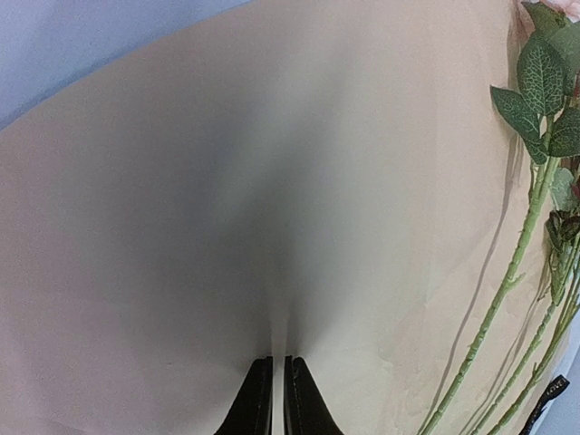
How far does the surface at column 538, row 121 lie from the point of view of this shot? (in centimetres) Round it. Around 13cm
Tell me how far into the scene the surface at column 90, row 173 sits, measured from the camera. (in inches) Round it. Around 3in
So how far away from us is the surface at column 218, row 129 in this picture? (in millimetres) Around 81mm
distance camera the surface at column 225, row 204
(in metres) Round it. Around 0.08m
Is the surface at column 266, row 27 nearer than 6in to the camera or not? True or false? True
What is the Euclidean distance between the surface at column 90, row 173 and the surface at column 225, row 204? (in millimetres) Around 38mm
